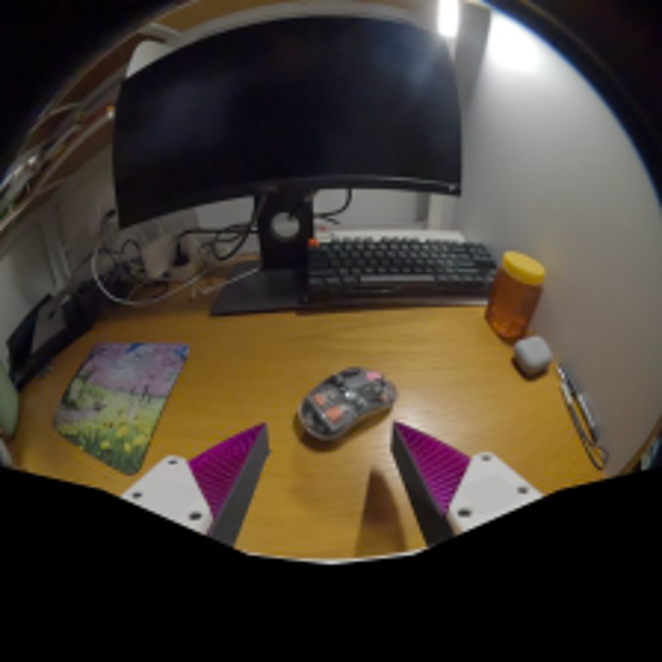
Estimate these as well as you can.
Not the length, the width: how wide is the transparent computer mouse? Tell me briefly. Probably around 4.6 centimetres.
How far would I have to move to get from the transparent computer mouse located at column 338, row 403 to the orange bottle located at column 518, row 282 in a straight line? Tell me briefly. Roughly 28.7 centimetres.
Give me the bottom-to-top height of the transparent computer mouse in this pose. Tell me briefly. It's 3.1 centimetres tall.
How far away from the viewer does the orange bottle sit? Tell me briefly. Its depth is about 28.0 centimetres.
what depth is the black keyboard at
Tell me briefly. Roughly 38.4 centimetres.
